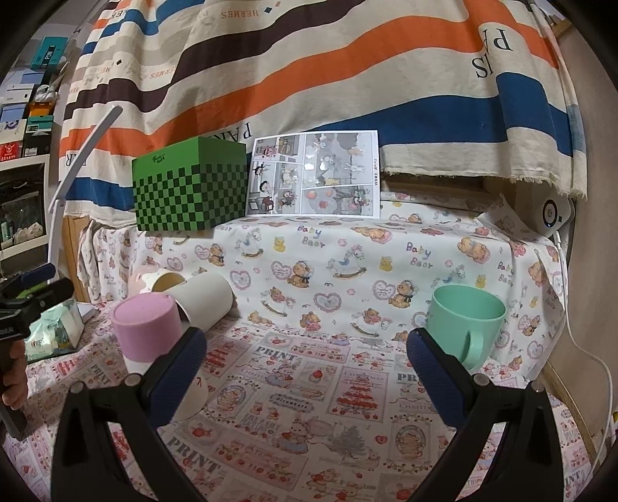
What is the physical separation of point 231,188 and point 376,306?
0.904ft

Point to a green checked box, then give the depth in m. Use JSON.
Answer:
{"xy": [185, 185], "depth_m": 0.285}

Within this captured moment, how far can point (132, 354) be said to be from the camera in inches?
5.43

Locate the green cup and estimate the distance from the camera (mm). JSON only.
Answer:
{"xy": [466, 321], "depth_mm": 173}

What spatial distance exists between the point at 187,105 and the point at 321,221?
328 millimetres

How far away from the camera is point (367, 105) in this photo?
1.065 ft

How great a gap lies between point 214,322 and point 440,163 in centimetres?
37.0

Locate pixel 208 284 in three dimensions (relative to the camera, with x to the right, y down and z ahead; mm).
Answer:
(-137, 33, 308)

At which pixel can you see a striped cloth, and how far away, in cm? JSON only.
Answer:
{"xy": [309, 69], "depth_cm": 31.1}

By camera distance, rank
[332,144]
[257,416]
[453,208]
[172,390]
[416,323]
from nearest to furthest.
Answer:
[172,390] → [257,416] → [416,323] → [453,208] → [332,144]

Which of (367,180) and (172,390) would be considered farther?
(367,180)

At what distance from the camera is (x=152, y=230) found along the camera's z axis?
0.33 metres

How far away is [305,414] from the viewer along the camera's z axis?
183mm

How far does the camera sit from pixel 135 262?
0.38m

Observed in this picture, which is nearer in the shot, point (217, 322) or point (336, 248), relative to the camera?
point (336, 248)

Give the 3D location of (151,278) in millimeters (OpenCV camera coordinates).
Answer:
(-234, 28, 300)

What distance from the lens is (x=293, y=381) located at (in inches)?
8.91

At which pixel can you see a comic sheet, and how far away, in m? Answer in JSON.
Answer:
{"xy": [312, 173], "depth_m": 0.368}

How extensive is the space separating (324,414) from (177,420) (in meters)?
0.14

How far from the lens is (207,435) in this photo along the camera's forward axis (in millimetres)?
149

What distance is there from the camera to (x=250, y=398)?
7.86 inches
